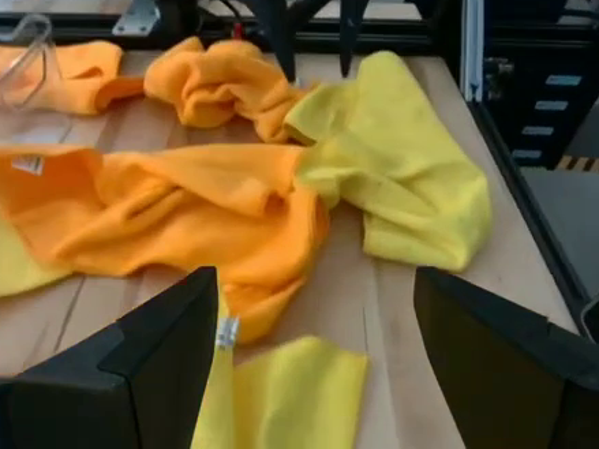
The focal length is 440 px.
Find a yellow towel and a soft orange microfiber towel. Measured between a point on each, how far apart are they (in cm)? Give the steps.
Yellow towel: at (385, 161), depth ≈ 38.0 cm
Soft orange microfiber towel: at (187, 208), depth ≈ 36.7 cm
Offset in the image plane ≈ 17.2 cm
Depth offset = 38.0 − 36.7 = 1.3 cm
Distance = √(offset in the image plane² + depth offset²) = √(17.2² + 1.3²) = 17.2 cm
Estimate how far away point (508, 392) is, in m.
0.070
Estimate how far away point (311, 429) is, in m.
0.255
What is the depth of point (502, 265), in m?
0.349
